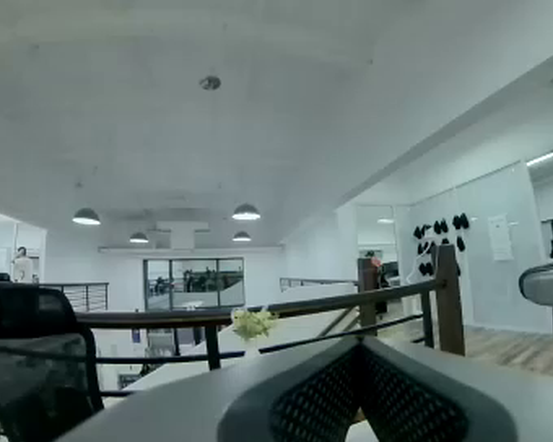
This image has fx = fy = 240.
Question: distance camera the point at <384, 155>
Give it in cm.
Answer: 214.1 cm.

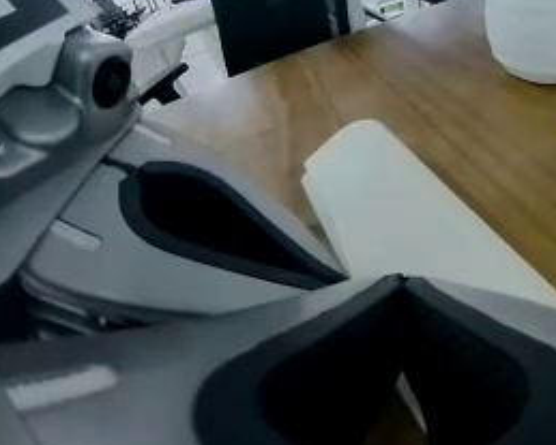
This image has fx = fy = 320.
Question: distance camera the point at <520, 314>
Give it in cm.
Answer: 6.9 cm.

